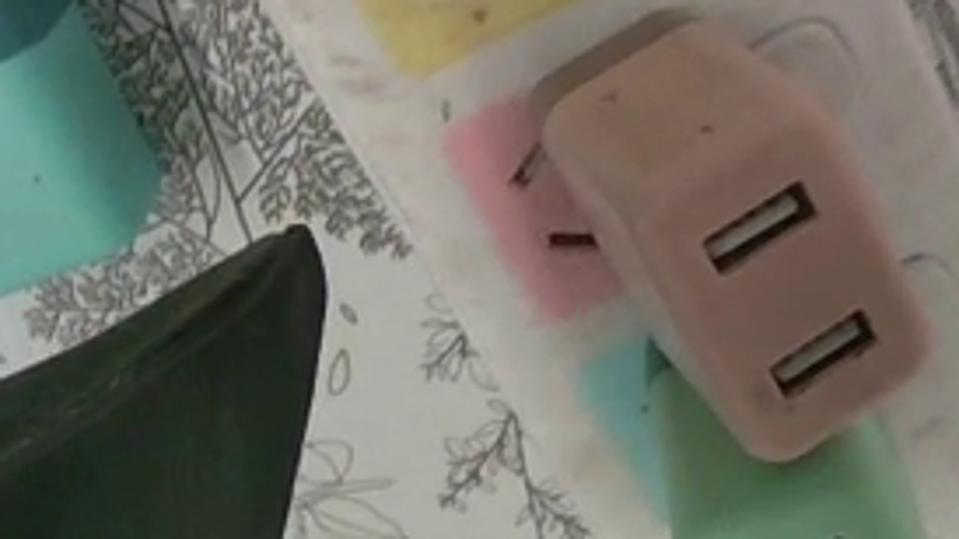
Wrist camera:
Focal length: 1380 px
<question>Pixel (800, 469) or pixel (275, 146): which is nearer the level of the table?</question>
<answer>pixel (275, 146)</answer>
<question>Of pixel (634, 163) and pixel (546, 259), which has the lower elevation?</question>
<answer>pixel (546, 259)</answer>
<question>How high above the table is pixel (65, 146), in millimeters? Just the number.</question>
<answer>25</answer>
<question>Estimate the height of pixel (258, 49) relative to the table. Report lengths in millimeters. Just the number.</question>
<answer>0</answer>
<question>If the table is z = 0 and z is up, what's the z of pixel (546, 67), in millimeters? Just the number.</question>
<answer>30</answer>
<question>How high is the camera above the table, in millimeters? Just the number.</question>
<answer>208</answer>
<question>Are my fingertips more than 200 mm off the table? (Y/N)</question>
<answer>N</answer>
